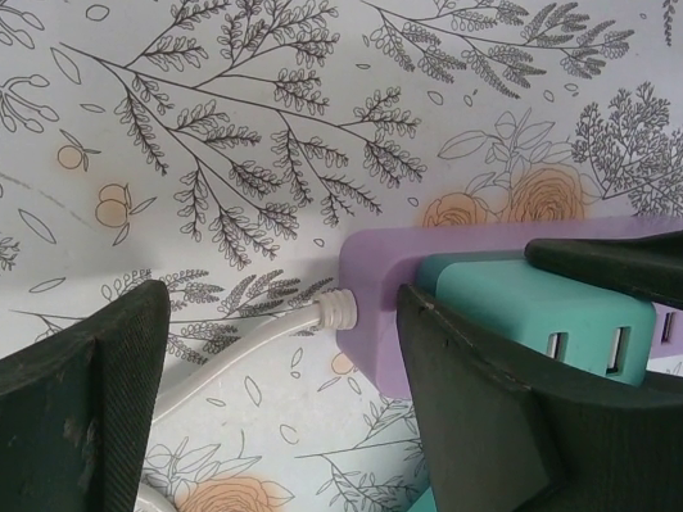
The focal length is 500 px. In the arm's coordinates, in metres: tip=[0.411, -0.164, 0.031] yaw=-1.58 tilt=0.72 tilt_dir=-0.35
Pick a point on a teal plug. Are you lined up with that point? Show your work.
Teal plug: pixel (596, 330)
Spot straight below the gripper: (261, 271)
Gap right in the image ≈ 0.059 m
Gap up in the image ≈ 0.003 m
Image right, in the arm's axes = (cos(yaw), sin(yaw)) = (cos(-1.58), sin(-1.58)) = (-0.009, -1.000)
Image up, in the arm's axes = (-sin(yaw), cos(yaw)) = (1.000, -0.009)
Move = gap right * image right + gap up * image up = 0.059 * (-0.009, -1.000) + 0.003 * (1.000, -0.009) = (0.002, -0.059) m
New position = tip + move = (0.411, -0.164) + (0.002, -0.059) = (0.413, -0.223) m
Distance to move = sqrt(0.002^2 + (-0.059)^2) = 0.059 m
Lined up (within 0.02 m)? 0.059 >= 0.02, so no
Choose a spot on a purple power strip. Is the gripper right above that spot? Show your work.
Purple power strip: pixel (379, 259)
Spot straight below the gripper: (261, 271)
Gap right in the image ≈ 0.031 m
Gap up in the image ≈ 0.007 m
Image right, in the arm's axes = (cos(yaw), sin(yaw)) = (cos(-1.58), sin(-1.58)) = (-0.009, -1.000)
Image up, in the arm's axes = (-sin(yaw), cos(yaw)) = (1.000, -0.009)
Move = gap right * image right + gap up * image up = 0.031 * (-0.009, -1.000) + 0.007 * (1.000, -0.009) = (0.007, -0.031) m
New position = tip + move = (0.411, -0.164) + (0.007, -0.031) = (0.418, -0.195) m
Distance to move = sqrt(0.007^2 + (-0.031)^2) = 0.032 m
Lined up (within 0.02 m)? 0.032 >= 0.02, so no
